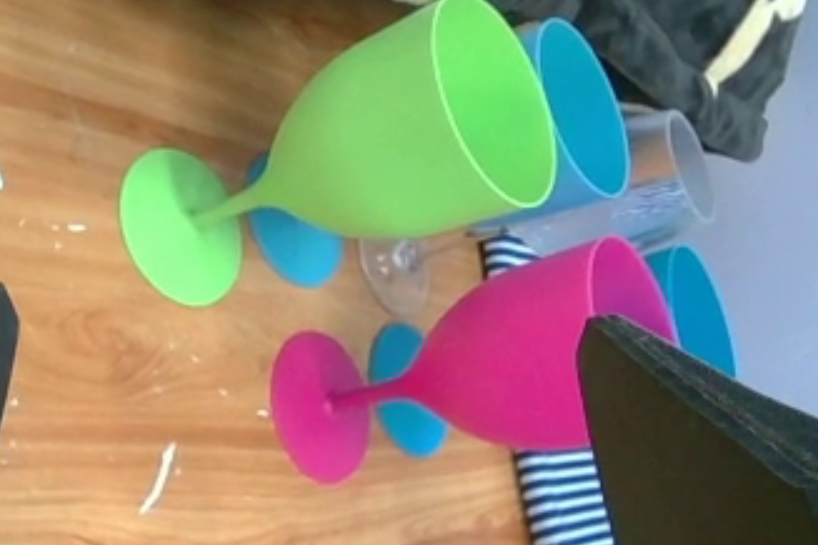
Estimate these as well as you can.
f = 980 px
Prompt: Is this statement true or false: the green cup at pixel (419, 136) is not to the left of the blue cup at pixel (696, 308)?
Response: false

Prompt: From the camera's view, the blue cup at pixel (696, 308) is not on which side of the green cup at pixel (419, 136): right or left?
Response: left

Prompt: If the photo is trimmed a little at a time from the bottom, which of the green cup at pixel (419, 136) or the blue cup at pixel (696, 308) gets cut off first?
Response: the blue cup

